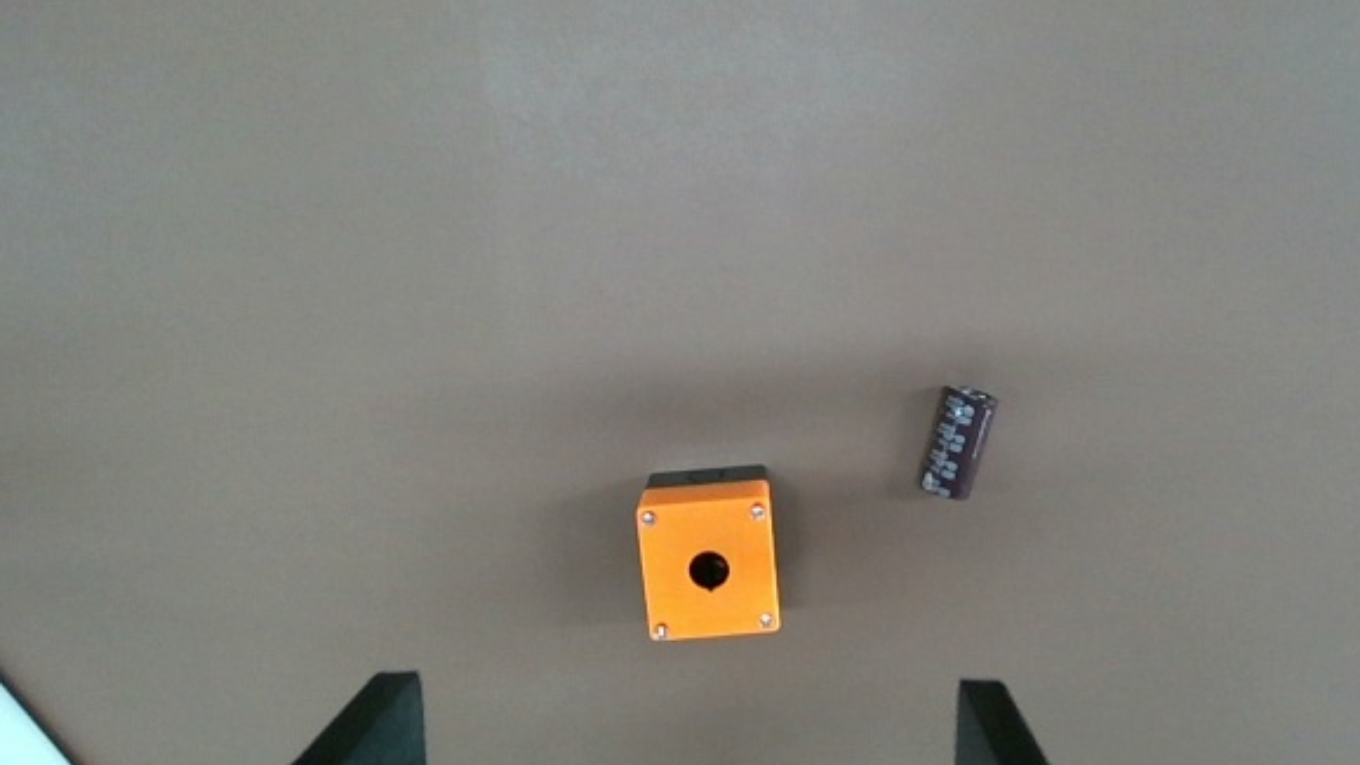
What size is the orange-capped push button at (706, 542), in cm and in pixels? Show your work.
Physical size ≈ 9.1 cm
Edge pixels: (701, 472), (714, 636)
Apparent size = sqrt((714 - 701)^2 + (636 - 472)^2) = 165 px
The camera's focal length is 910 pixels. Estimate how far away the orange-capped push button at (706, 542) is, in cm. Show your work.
Distance = focal length * physical size / apparent size = 910 * 9.1 / 165 = 50.2 cm
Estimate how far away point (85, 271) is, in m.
0.518
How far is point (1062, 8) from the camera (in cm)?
49.9
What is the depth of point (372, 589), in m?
0.557
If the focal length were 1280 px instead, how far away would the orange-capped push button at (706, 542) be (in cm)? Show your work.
Distance = focal length * physical size / apparent size = 1280 * 9.1 / 165 = 70.6 cm
